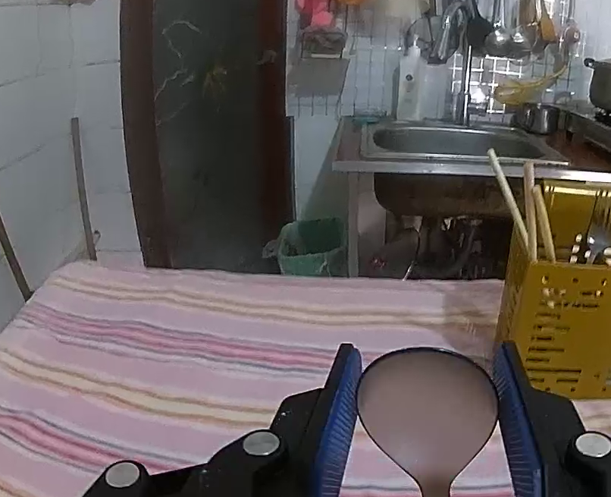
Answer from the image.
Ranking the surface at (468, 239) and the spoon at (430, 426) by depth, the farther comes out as the surface at (468, 239).
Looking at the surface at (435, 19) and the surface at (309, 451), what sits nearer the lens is the surface at (309, 451).
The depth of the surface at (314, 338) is 0.43 m.
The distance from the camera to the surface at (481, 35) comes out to 1.23 m.
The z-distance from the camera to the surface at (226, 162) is 1.68 m.
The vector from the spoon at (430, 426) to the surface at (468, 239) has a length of 1.38 m.
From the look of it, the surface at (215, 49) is 1.51 m from the camera.
